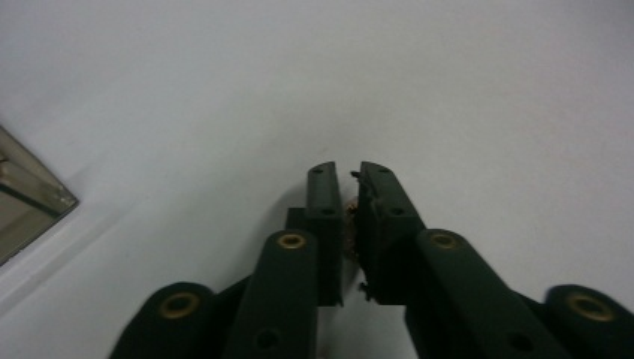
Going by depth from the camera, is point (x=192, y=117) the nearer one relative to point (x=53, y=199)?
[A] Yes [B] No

B

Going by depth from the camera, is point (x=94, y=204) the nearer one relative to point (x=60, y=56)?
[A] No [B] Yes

B

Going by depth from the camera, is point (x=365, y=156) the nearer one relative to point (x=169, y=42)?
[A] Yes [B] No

A

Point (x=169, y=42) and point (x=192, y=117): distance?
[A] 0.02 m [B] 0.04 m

B

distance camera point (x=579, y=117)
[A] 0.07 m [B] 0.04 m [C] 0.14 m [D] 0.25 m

C

